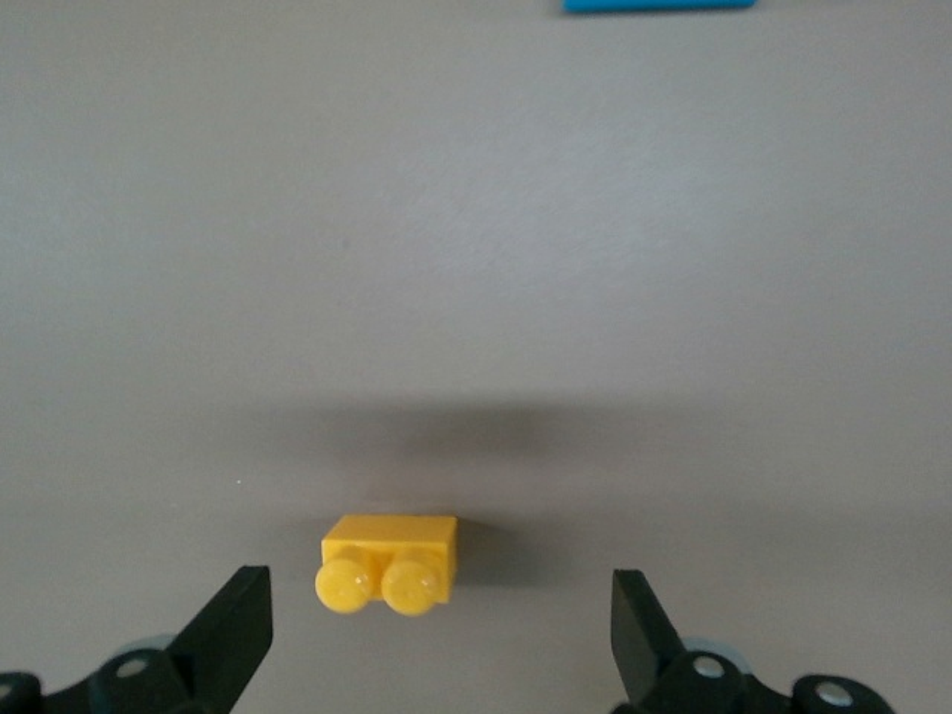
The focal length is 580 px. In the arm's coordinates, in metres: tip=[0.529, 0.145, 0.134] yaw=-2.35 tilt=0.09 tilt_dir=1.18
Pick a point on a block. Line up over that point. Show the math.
Block: pixel (390, 563)
Spot straight below the gripper: (483, 447)
Error right in the picture ≈ -0.043 m
Error up in the picture ≈ -0.047 m
Picture right, in the arm's axes = (cos(yaw), sin(yaw)) = (cos(-2.35), sin(-2.35)) = (-0.703, -0.711)
Picture up, in the arm's axes = (-sin(yaw), cos(yaw)) = (0.711, -0.703)
Move = error right * picture right + error up * picture up = -0.043 * (-0.703, -0.711) + (-0.047) * (0.711, -0.703) = (-0.003, 0.064) m
Goal = tip + move = (0.529, 0.145) + (-0.003, 0.064) = (0.526, 0.209) m
Distance to move = sqrt((-0.003)^2 + 0.064^2) = 0.064 m
Lined up before the move (within 0.02 m)? 0.064 >= 0.02, so no
